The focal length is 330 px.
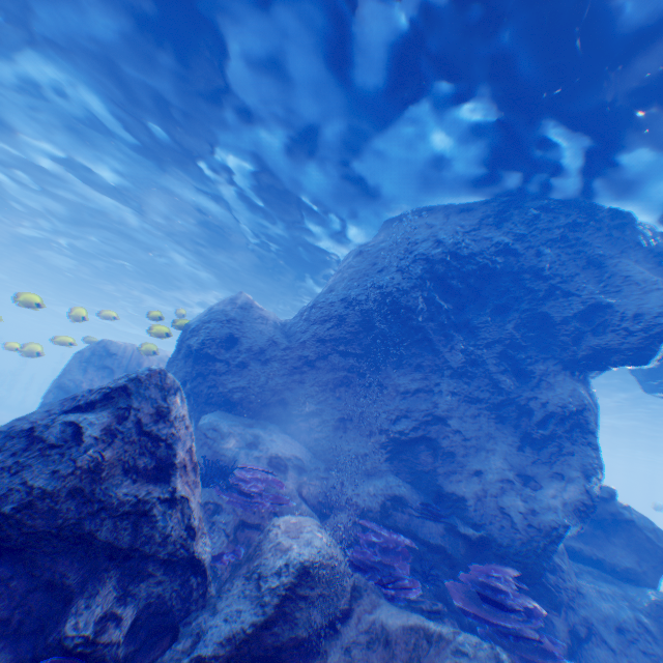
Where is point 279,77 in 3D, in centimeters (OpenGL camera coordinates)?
(-129, 627, -817)

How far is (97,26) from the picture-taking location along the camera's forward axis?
8008 millimetres

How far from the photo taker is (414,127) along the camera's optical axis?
8.62 meters

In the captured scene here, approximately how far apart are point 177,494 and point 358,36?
30.0 feet

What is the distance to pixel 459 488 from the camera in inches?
310

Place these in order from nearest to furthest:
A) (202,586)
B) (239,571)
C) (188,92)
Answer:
(202,586) < (239,571) < (188,92)

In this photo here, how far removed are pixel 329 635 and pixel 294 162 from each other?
11.4 meters

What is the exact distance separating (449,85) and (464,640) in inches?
394

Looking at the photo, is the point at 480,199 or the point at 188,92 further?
the point at 480,199

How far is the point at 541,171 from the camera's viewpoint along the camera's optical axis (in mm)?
8977

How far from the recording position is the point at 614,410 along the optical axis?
29.0 m

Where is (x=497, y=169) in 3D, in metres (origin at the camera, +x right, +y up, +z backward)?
(4.62, 4.50, -9.21)

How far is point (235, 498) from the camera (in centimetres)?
659

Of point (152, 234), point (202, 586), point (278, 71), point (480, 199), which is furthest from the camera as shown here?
point (152, 234)

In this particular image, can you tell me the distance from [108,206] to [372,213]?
12813 mm

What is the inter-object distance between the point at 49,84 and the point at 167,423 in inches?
465

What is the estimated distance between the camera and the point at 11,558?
3.62 m

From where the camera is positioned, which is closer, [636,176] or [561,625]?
[561,625]

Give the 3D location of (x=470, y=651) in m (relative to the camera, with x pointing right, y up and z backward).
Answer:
(1.65, -3.78, -3.92)

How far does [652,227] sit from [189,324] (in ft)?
46.8

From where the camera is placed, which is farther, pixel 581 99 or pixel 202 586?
pixel 581 99

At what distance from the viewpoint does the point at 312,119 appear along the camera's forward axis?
9.06 m

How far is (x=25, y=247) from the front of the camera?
77.6 ft
